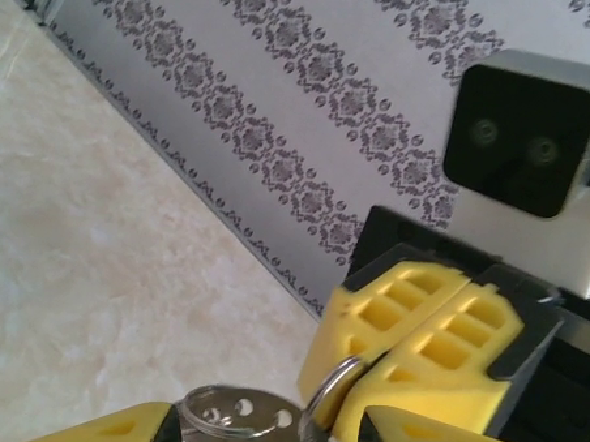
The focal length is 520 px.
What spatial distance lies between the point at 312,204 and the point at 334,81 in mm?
166

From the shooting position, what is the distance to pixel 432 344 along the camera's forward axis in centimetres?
13.1

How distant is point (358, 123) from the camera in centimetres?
66.5

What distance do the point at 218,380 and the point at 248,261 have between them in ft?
0.642

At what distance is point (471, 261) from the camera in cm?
17.3

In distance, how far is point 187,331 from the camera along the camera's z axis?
1.625ft

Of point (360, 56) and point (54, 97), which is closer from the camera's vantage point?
point (54, 97)

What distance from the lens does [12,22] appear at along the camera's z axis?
0.611 meters

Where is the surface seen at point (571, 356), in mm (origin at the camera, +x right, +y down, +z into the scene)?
(89, 44, 168)

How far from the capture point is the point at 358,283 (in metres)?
0.148

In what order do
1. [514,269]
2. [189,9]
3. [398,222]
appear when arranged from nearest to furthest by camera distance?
[514,269]
[398,222]
[189,9]

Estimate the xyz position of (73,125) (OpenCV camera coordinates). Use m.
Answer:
(-0.250, -0.108, 0.570)

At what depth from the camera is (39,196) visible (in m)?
0.469

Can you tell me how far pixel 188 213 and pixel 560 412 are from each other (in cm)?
51.3

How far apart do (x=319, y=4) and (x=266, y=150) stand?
195 millimetres

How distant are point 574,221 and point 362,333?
83 mm

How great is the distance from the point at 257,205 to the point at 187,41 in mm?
244

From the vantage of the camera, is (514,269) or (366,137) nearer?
(514,269)

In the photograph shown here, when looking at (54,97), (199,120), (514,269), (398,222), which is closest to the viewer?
(514,269)

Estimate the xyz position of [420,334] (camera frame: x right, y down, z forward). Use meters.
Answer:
(0.032, 0.029, 0.132)

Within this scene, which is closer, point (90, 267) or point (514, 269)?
point (514, 269)

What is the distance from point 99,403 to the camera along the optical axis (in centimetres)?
38.0

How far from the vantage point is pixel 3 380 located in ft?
1.115
